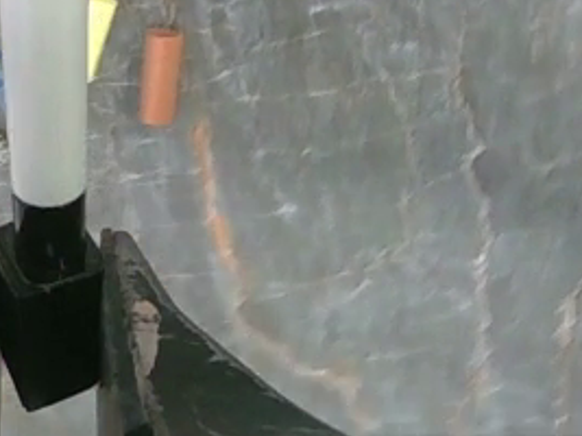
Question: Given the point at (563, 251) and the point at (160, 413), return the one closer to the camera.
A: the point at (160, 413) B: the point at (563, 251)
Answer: A

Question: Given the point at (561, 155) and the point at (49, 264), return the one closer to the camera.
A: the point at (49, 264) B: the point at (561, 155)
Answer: A

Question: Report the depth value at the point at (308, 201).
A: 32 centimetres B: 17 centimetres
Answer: A

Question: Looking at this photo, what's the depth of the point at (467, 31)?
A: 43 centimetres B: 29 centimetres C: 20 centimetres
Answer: B

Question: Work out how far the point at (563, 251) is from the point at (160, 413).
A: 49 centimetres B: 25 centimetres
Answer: B

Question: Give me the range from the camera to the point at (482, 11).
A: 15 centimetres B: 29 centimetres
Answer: B

